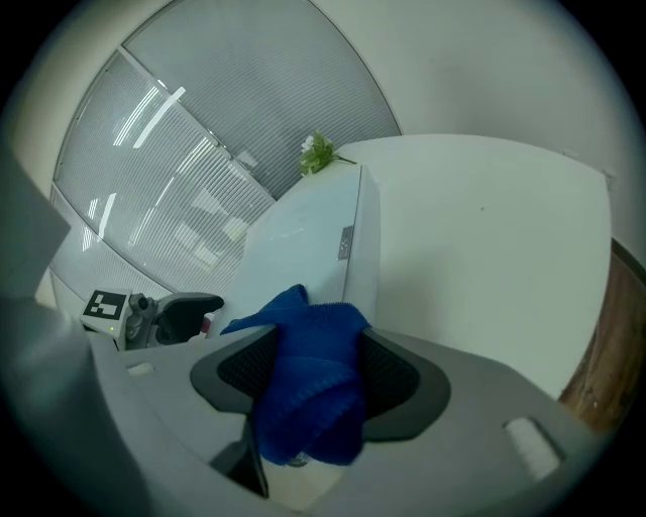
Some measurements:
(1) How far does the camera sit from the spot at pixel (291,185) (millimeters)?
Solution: 875 millimeters.
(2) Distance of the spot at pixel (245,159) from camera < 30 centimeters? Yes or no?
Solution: No.
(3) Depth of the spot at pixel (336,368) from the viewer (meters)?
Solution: 0.071 meters.
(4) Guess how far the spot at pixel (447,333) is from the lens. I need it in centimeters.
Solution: 9.5 centimeters.
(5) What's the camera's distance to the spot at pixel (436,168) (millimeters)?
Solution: 196 millimeters.
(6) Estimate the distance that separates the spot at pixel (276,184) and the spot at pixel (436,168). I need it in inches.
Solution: 33.2 inches.
